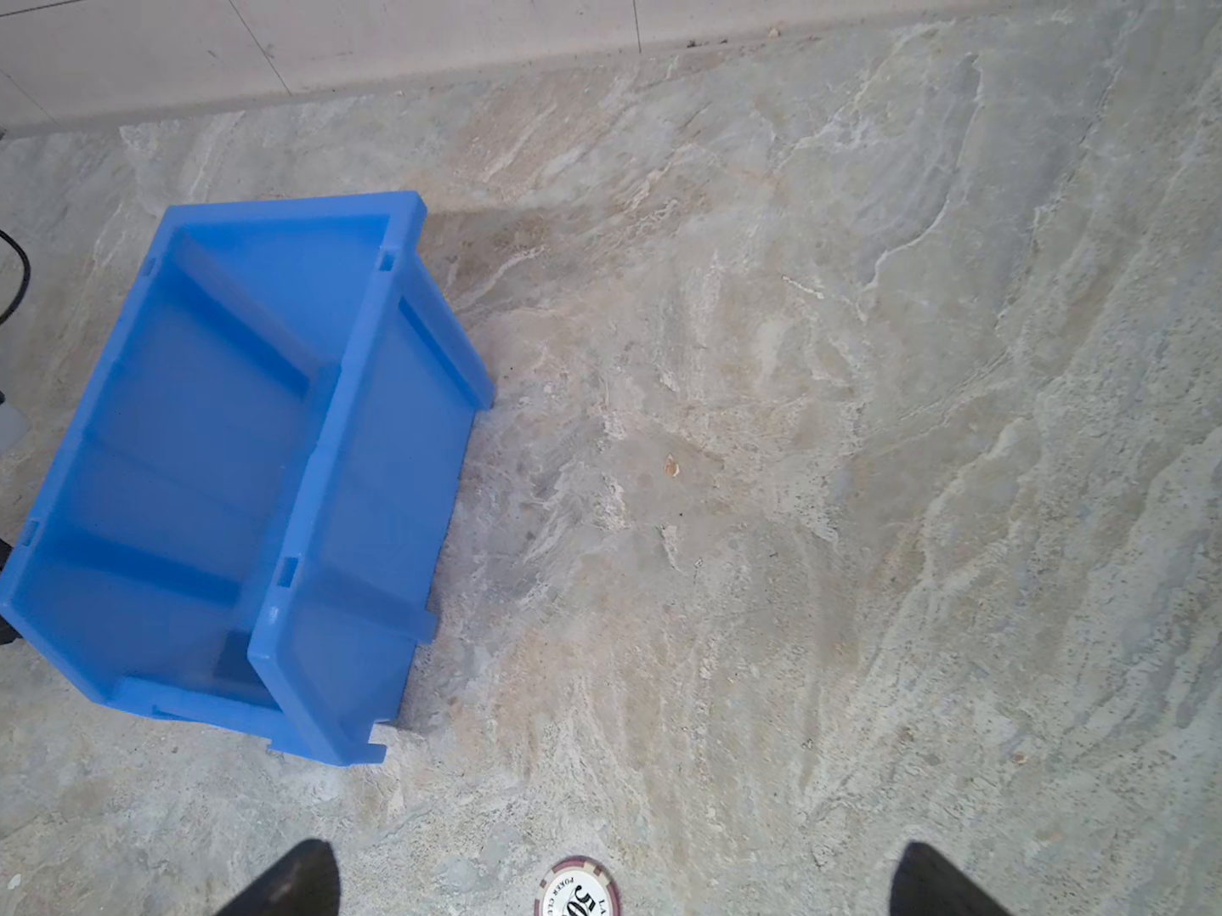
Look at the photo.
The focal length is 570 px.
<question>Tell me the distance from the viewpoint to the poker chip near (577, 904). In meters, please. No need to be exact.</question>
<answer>Depth: 0.26 m.</answer>
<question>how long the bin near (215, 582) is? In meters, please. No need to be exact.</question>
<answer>I make the bin near (215, 582) about 0.26 m.</answer>
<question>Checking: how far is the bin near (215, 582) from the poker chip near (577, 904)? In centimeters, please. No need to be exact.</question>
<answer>That's roughly 27 cm.</answer>
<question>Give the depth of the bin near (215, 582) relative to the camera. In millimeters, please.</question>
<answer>About 341 mm from the camera.</answer>
